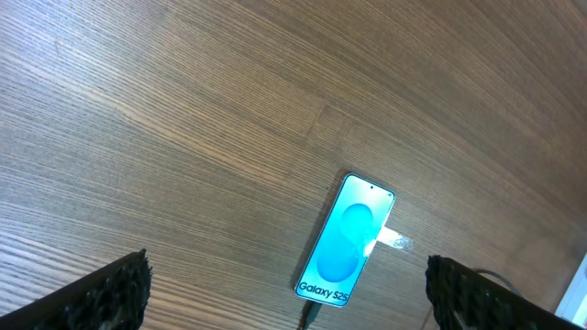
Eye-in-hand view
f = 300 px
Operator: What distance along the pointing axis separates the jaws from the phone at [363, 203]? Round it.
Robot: Measured along the approach axis, the fingertips are short of the phone at [363, 203] by 0.21 m.
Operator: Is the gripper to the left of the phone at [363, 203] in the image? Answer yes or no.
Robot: Yes
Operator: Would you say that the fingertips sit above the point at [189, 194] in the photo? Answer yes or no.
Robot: No.
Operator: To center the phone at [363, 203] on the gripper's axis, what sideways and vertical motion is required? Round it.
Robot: The alignment correction needed for the phone at [363, 203] in the gripper frame is 0.08 m to the right and 0.11 m down.
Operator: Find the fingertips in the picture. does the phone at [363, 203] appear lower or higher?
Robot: The phone at [363, 203] is higher in the picture.
